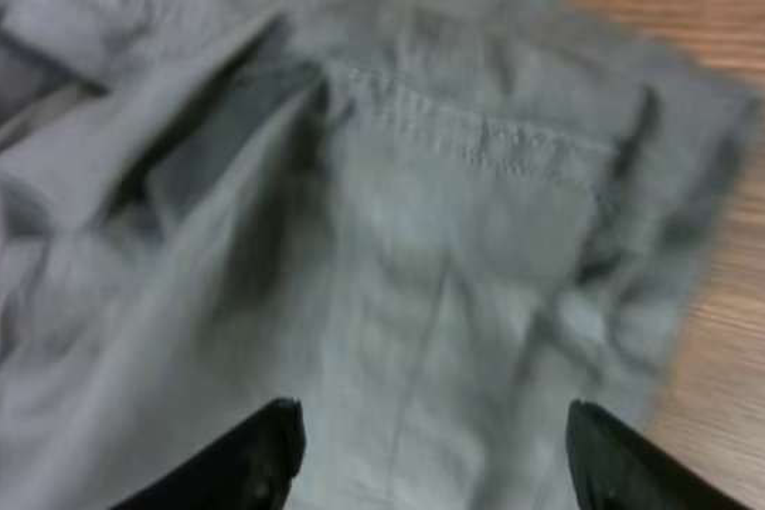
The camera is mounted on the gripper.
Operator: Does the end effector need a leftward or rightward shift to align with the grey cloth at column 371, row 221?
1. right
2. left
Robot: 2
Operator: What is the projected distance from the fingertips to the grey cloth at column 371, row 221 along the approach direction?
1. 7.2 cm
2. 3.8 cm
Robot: 1
